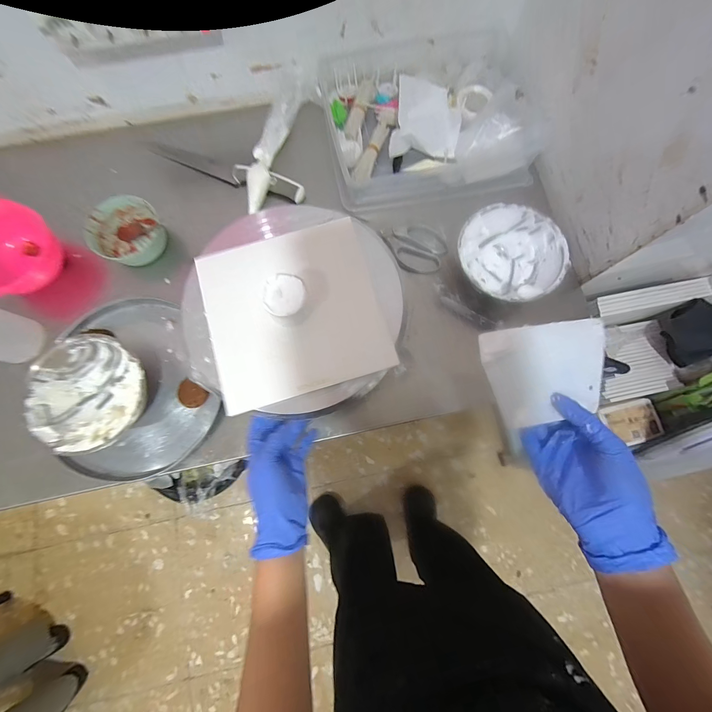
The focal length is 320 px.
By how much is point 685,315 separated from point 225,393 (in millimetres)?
800

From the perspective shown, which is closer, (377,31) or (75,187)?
(377,31)

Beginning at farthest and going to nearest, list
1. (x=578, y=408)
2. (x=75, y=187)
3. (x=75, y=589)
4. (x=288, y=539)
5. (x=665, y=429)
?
(x=75, y=589)
(x=75, y=187)
(x=665, y=429)
(x=288, y=539)
(x=578, y=408)

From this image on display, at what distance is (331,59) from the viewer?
585mm

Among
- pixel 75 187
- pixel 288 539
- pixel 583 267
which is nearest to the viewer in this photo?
pixel 288 539

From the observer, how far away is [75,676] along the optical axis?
1019 mm

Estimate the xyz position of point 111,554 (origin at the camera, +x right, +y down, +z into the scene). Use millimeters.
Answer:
(-867, 704, 1133)

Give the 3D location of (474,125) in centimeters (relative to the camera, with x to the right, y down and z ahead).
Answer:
(21.0, -40.9, 56.6)

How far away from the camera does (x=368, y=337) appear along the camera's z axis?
0.400 metres

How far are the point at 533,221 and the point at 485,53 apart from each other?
1.252ft

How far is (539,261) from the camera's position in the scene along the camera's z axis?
1.778 feet

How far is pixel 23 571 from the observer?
1.128 m

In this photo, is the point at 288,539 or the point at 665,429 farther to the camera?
the point at 665,429

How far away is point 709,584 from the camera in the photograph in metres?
1.098

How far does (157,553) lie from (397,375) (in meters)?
1.174

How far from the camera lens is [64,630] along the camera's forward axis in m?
1.085

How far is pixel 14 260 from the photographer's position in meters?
0.550

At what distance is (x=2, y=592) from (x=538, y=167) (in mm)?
2015

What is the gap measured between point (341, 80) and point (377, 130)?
0.124m

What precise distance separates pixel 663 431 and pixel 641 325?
20.9cm

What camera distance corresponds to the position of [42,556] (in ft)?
3.694

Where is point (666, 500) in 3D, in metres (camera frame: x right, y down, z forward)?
(1.152, 0.536, 1.183)

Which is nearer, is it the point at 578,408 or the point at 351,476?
the point at 578,408
